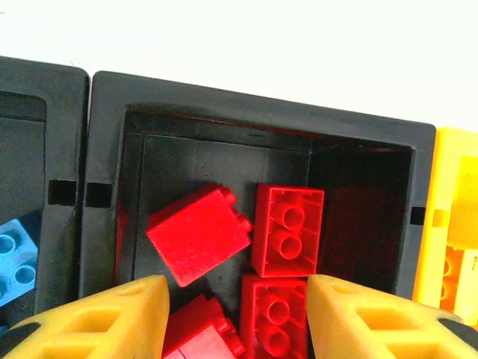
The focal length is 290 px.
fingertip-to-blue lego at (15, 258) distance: 10.5 cm
